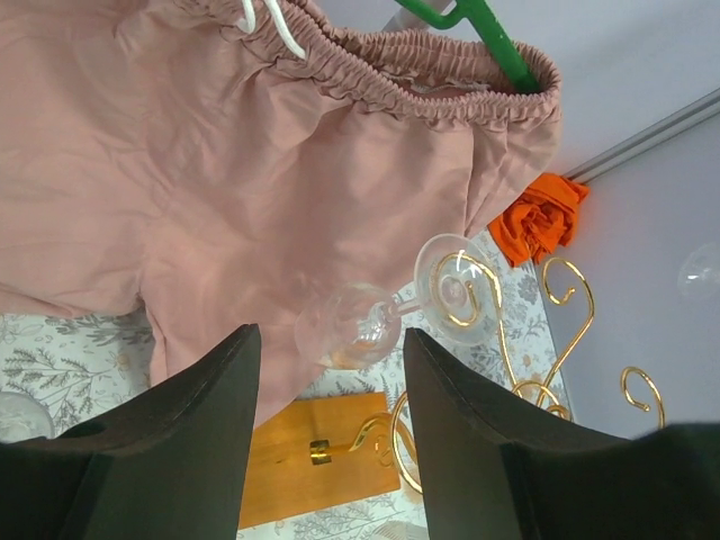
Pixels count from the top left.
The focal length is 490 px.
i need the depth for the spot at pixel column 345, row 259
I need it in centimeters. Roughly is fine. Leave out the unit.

41

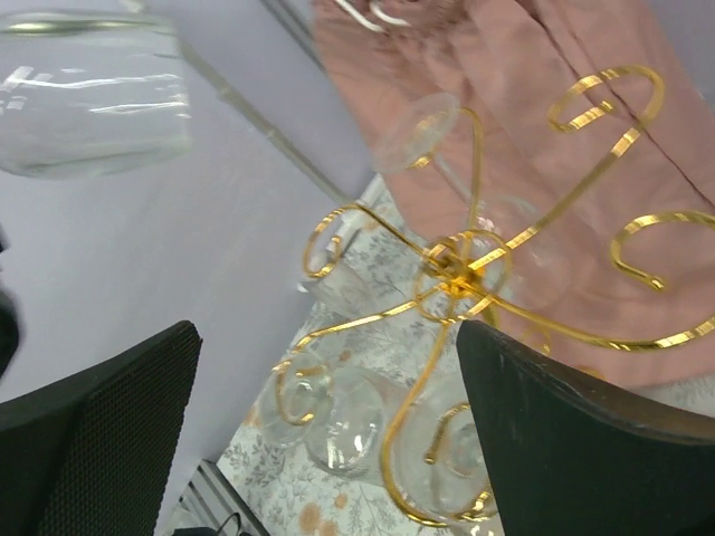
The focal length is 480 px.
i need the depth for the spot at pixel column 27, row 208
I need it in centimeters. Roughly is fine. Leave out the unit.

64

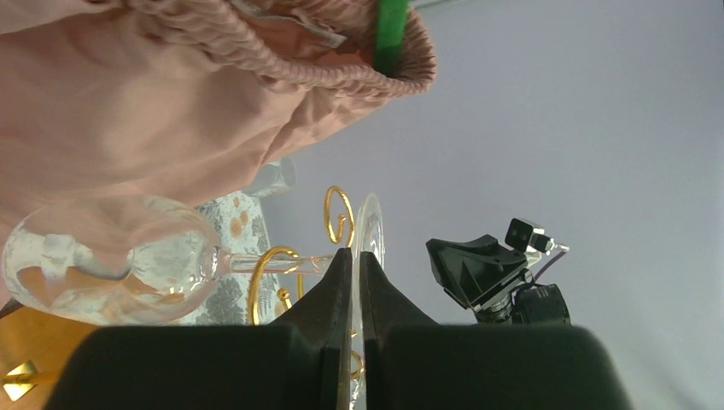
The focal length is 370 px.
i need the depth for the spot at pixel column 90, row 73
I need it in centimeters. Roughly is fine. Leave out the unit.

13

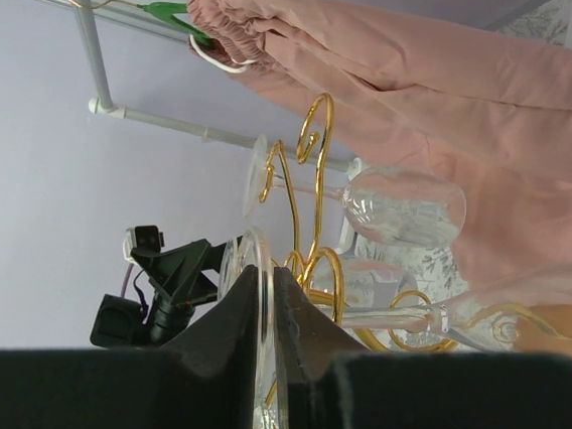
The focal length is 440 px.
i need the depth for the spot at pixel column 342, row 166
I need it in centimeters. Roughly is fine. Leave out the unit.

95

